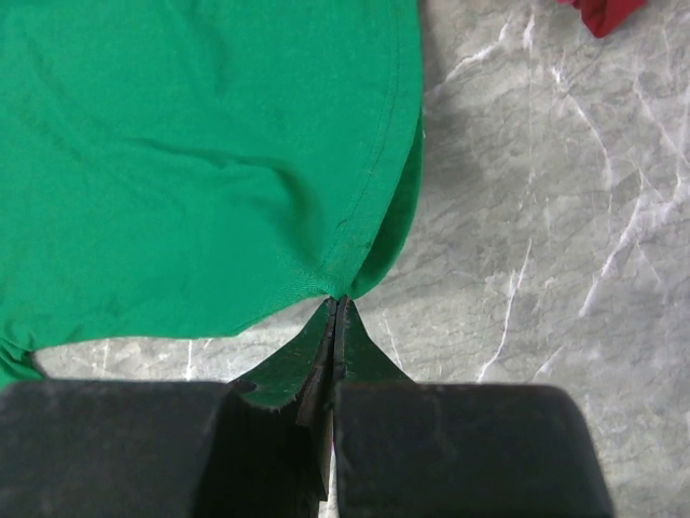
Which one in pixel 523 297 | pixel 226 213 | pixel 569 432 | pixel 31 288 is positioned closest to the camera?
pixel 569 432

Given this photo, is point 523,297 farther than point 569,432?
Yes

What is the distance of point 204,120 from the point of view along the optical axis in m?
0.317

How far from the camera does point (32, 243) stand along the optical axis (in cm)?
35.6

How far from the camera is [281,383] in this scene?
0.253 feet

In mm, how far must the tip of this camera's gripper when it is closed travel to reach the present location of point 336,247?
134

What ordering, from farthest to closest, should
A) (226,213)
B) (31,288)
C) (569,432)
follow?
1. (31,288)
2. (226,213)
3. (569,432)

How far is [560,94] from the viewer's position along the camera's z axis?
0.883ft

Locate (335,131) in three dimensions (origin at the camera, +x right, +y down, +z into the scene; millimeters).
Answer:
(-12, -87, 295)

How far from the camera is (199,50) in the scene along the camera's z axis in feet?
1.025

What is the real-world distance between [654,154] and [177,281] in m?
0.338

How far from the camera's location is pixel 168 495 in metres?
0.029

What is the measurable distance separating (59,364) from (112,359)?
0.054 metres

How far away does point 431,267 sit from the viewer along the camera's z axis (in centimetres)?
28.9

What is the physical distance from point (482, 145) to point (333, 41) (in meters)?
0.126

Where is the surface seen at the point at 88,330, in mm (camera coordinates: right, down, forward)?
(-217, 61, 344)

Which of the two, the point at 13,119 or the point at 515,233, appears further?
the point at 13,119

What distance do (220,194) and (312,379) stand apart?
257 mm

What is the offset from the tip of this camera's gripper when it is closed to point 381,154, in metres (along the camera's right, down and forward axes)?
(0.024, -0.087, 0.135)

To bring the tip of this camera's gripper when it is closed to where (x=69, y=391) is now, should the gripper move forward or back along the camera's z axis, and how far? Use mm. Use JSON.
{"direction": "back", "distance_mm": 115}

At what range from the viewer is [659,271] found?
26.0cm

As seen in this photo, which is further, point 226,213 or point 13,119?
point 13,119

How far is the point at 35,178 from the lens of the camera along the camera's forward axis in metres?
0.355

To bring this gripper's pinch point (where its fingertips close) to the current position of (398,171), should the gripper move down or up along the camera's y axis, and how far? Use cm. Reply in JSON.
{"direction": "up", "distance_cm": 7.5}

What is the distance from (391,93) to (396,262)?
0.377 ft

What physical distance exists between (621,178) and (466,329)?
136 millimetres

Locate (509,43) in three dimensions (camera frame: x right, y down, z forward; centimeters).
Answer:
(10.2, -13.9, 27.5)
